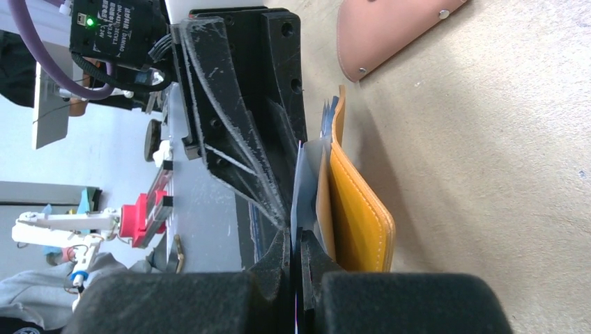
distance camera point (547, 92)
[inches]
~6.0 inches

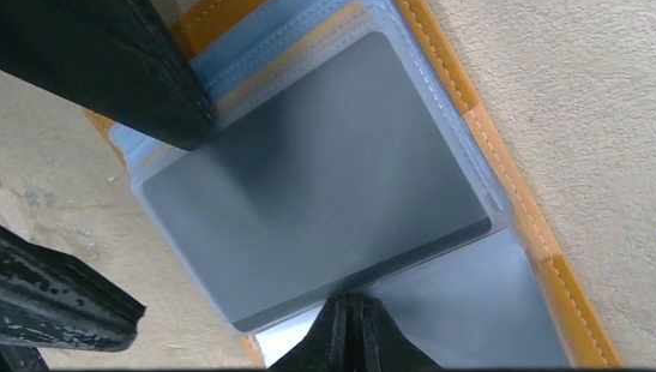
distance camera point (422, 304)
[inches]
~5.5 inches

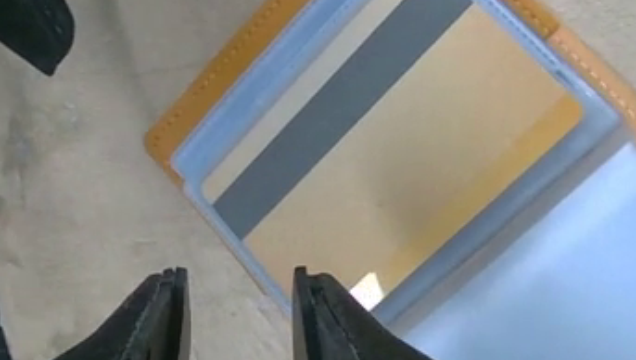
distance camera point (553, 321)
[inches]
~7.4 inches

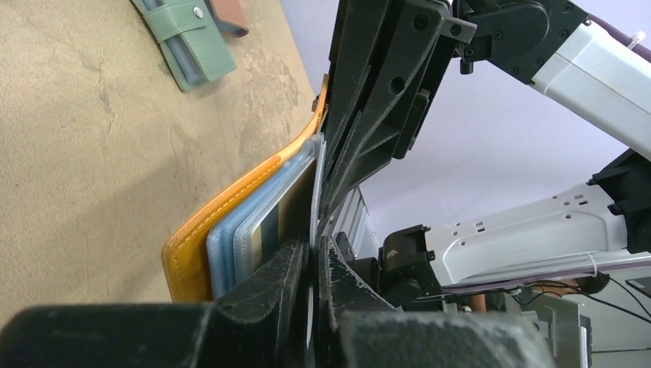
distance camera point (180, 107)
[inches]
~11.0 inches

